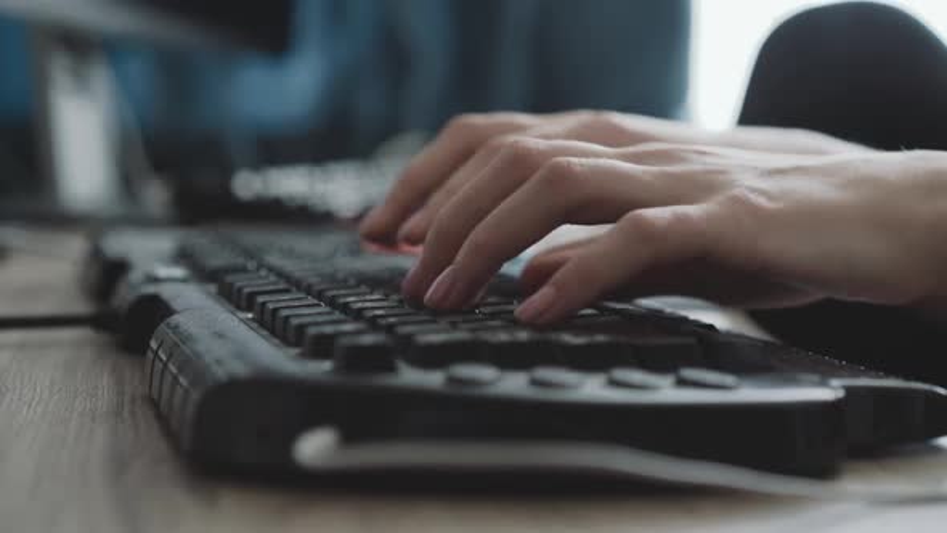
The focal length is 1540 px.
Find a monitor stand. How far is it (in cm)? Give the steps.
Position in the image: (77, 126)
Edge pixels: (61, 31), (92, 217)
Span in the image = sqrt((92 - 61)**2 + (217 - 31)**2) = 189 px
Actual span ~ 17.0 cm
Depth = focal length * actual span / span in the image = 1540 * 17.0 / 189 = 138.5 cm
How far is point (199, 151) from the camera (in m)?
1.735
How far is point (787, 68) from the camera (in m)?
0.890
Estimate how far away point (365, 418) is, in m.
0.552
